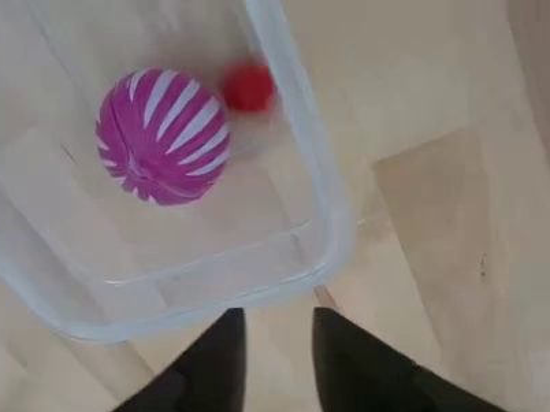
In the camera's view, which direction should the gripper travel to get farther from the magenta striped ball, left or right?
right

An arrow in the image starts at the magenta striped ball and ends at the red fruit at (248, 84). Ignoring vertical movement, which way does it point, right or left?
right

